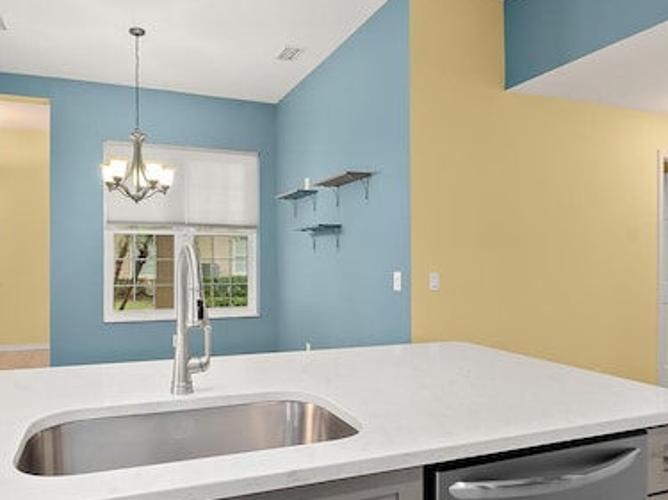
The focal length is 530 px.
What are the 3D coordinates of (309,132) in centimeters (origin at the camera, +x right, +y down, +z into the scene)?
(-22, -99, 453)

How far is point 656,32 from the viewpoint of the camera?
2624mm

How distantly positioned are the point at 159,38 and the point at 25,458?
11.0 ft

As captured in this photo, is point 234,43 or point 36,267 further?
point 36,267

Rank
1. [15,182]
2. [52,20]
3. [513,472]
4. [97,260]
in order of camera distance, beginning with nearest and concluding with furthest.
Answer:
1. [513,472]
2. [52,20]
3. [97,260]
4. [15,182]

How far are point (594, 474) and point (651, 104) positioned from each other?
3.40 meters

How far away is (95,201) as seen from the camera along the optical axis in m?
4.62

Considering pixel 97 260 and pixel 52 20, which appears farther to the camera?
pixel 97 260

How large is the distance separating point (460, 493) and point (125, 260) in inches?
172

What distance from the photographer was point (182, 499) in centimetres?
77

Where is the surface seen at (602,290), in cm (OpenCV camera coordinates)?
(175, 27, 362)

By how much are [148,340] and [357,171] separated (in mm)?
2658

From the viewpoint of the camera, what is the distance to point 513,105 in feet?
11.2

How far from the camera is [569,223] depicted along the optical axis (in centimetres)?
353

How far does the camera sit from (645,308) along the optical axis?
3.78 metres

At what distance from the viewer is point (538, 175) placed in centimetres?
345

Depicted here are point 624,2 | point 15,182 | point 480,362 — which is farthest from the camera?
point 15,182

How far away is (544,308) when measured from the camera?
11.2 feet

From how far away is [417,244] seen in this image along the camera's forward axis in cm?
307

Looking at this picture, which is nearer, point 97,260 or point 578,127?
point 578,127

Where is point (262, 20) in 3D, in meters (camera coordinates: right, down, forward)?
(-0.48, -1.52, 3.53)

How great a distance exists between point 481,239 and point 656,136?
1701 mm

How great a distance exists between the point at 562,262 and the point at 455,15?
65.6 inches
